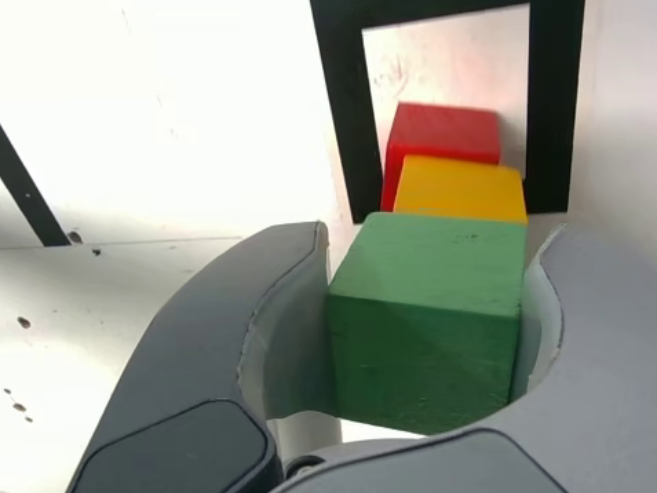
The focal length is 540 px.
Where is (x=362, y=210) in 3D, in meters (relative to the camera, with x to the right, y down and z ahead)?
(0.017, -0.017, 0.260)

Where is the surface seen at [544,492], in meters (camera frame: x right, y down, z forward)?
(0.023, 0.026, 0.054)

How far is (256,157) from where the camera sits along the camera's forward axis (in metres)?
0.255

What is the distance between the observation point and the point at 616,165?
0.734ft

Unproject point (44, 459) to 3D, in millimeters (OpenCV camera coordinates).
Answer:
(-266, 199, 488)

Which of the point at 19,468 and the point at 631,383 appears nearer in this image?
the point at 631,383

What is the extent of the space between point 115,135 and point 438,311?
21.3cm

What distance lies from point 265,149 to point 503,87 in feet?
0.348

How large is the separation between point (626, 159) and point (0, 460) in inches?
22.93

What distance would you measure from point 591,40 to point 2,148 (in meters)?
0.280

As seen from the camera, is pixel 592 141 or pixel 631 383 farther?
pixel 592 141

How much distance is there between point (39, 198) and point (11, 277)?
0.252 ft

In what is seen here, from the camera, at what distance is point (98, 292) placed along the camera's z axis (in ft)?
1.095

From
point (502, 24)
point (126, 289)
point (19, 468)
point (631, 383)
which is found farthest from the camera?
point (19, 468)

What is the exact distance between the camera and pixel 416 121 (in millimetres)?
212

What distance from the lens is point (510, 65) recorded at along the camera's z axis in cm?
21.0

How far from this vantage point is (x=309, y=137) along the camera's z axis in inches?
9.60

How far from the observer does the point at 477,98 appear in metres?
0.219

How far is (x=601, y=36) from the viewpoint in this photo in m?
0.198

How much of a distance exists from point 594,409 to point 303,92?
0.194 metres

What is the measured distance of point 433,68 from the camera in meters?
0.216

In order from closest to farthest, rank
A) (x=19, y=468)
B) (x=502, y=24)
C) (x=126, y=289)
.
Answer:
(x=502, y=24) → (x=126, y=289) → (x=19, y=468)
